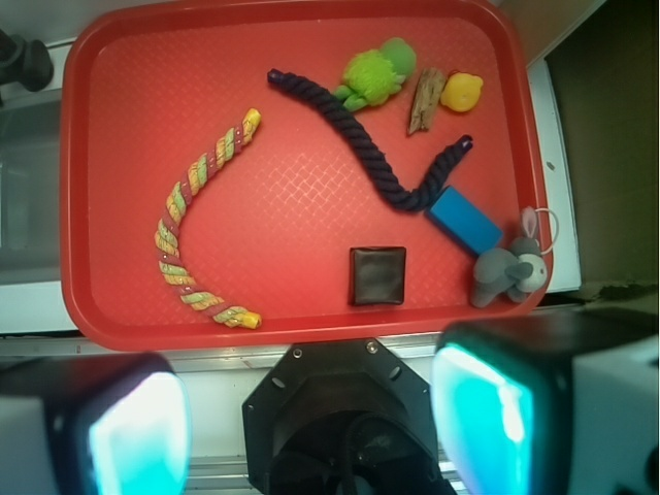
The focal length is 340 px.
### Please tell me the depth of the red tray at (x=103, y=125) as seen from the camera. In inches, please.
It's 11.3 inches away.

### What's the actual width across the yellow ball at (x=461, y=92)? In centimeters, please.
It's about 2.9 centimeters across.

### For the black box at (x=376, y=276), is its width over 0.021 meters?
Yes.

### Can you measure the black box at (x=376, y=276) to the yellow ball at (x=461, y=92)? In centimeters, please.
Straight line: 17.0 centimeters.

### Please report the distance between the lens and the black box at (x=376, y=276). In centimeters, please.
Estimated at 26.4 centimeters.

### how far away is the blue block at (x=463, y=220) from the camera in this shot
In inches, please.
Estimated at 10.8 inches.

